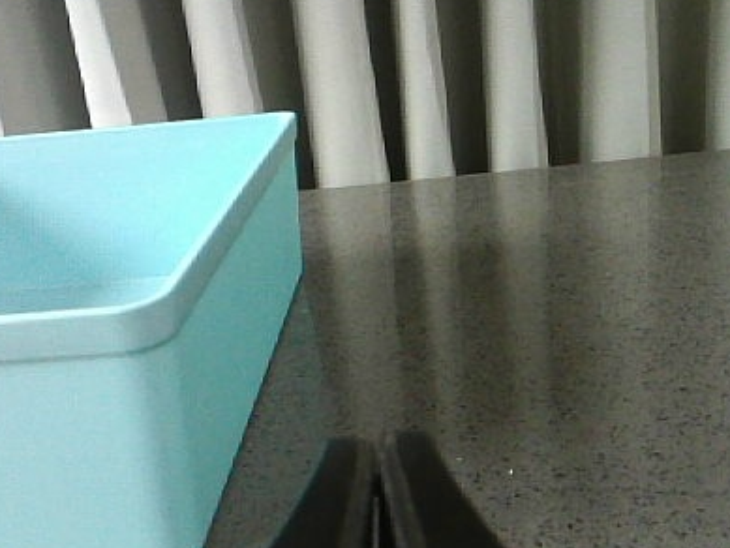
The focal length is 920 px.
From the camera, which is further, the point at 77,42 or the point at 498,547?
the point at 77,42

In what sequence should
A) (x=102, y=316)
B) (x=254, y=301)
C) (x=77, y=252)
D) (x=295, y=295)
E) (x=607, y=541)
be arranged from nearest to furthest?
(x=102, y=316) < (x=607, y=541) < (x=254, y=301) < (x=295, y=295) < (x=77, y=252)

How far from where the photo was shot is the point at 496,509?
1.111 feet

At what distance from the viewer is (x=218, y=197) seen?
1.925 ft

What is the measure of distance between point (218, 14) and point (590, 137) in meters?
0.32

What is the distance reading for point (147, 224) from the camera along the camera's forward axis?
594 mm

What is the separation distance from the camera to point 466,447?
380mm

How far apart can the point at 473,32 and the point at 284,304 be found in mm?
352

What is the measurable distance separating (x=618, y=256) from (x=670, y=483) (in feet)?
0.80

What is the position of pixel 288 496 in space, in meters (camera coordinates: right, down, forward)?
(-0.030, 0.087, 0.363)

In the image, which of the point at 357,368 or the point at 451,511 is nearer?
the point at 451,511

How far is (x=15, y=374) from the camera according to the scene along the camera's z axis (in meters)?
0.29

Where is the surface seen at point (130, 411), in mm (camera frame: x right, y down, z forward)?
(-75, 44, 299)

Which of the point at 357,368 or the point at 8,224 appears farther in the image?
the point at 8,224

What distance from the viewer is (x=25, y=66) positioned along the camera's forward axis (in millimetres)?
792

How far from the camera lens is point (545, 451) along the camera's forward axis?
0.37 m

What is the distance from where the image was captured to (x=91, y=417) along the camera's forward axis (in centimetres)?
29.8

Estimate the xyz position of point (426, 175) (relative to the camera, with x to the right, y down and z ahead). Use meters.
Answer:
(0.054, -0.085, 0.792)

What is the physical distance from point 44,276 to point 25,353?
1.117 ft

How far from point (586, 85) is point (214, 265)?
491 millimetres

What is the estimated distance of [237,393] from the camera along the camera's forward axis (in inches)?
15.60

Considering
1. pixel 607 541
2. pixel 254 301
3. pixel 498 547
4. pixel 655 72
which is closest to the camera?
pixel 498 547
